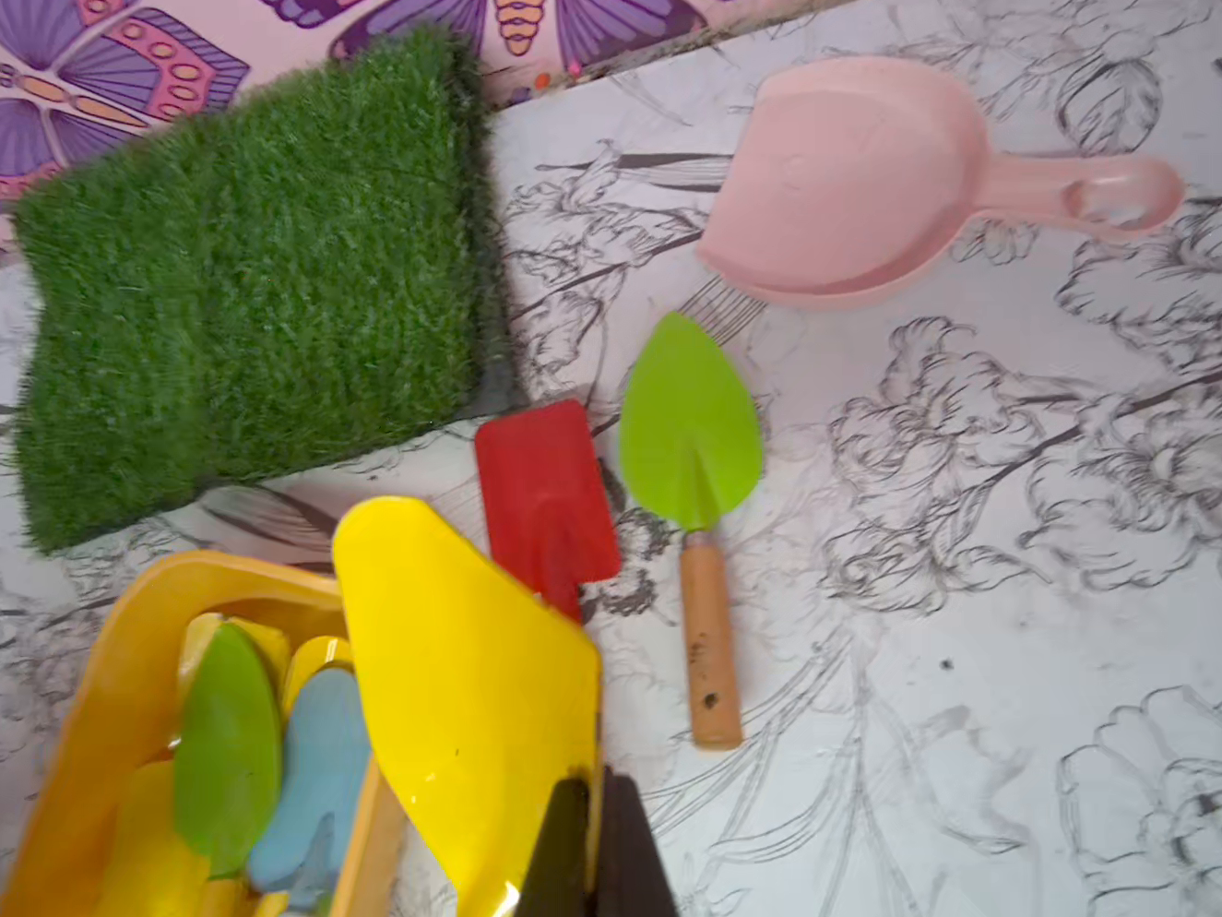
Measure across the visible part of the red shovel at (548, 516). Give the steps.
Physical span ≈ 6.4 cm
Edges: (488, 532), (607, 502)
Apparent span = √((607 − 488)² + (532 − 502)²) = 123 px
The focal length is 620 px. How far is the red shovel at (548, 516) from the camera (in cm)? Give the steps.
Distance = focal length × physical span / apparent span = 620 × 6.4 / 123 = 32.3 cm
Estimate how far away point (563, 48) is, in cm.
42.8
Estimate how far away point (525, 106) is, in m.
0.42
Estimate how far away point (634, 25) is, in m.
0.42
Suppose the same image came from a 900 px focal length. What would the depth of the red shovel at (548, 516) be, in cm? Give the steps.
Distance = focal length × physical span / apparent span = 900 × 6.4 / 123 = 46.8 cm
